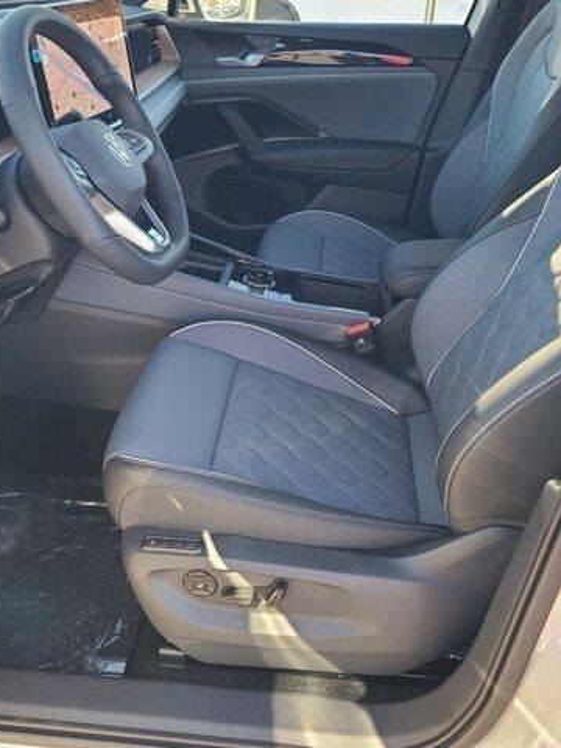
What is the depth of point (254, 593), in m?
0.923
